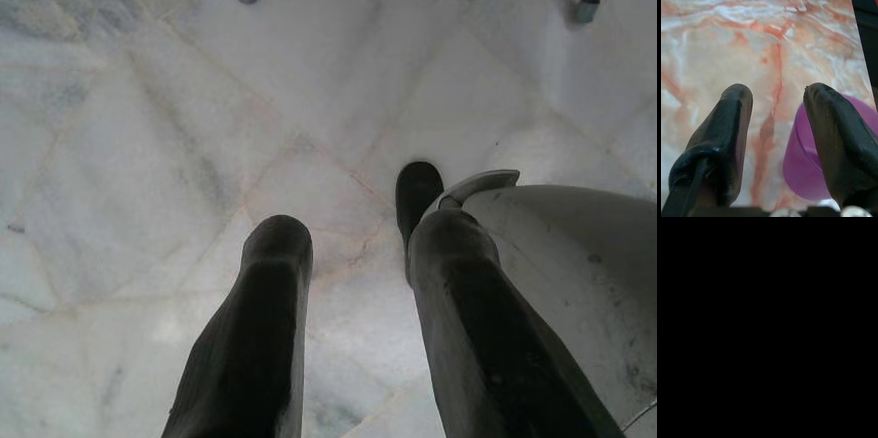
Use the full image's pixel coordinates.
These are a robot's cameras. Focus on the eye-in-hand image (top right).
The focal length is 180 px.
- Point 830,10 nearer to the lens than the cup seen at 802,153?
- no
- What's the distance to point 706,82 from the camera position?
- Looks like 24.1 centimeters.
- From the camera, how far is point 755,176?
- 17.6 centimeters.
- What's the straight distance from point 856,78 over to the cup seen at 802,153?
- Straight line: 25.3 centimeters.
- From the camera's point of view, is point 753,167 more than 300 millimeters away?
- no
